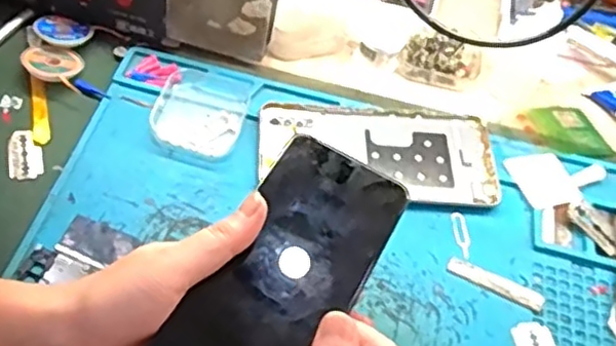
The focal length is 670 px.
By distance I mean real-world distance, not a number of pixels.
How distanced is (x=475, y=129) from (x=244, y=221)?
0.235m

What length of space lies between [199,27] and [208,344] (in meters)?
0.278

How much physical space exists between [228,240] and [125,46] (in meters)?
0.248

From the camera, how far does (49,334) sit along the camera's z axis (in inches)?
11.96

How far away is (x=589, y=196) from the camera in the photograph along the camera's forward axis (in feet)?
1.614

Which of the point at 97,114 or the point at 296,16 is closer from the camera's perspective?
the point at 97,114

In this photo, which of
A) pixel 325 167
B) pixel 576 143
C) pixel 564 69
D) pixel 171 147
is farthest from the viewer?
pixel 564 69

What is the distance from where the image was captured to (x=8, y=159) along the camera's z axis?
0.435 meters

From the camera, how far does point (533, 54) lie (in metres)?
0.553

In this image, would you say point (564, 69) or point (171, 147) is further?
point (564, 69)

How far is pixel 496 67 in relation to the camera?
0.554m

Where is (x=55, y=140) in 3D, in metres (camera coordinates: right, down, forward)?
(-0.177, -0.023, 0.451)

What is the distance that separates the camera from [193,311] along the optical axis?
324mm

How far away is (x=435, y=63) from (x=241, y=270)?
289 mm

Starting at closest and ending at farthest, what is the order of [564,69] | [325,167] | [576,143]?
[325,167] < [576,143] < [564,69]

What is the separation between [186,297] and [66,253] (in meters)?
0.117

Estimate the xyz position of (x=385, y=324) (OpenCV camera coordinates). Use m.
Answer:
(0.044, 0.089, 0.411)

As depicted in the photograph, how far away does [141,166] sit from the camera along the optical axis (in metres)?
0.446

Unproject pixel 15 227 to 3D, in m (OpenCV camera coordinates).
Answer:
(-0.185, 0.035, 0.404)

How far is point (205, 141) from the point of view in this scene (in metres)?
0.467

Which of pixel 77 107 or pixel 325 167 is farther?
pixel 77 107

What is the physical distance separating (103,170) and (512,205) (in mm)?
275

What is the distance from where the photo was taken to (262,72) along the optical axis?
521 millimetres
